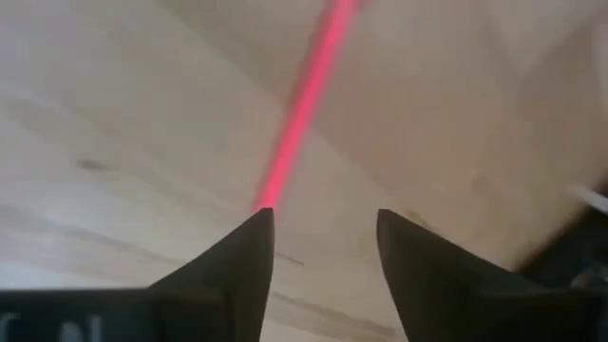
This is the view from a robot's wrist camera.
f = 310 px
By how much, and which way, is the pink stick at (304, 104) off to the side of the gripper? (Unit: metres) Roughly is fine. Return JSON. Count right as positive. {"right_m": -0.01}
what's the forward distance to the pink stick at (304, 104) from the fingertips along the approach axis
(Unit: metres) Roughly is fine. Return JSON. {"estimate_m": 0.04}
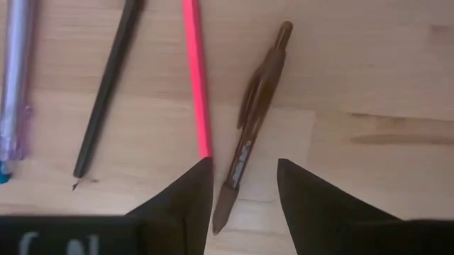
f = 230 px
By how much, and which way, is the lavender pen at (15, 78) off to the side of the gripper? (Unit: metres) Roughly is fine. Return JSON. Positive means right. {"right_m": -0.14}
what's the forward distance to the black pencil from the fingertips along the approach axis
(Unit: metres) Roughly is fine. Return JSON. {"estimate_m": 0.04}
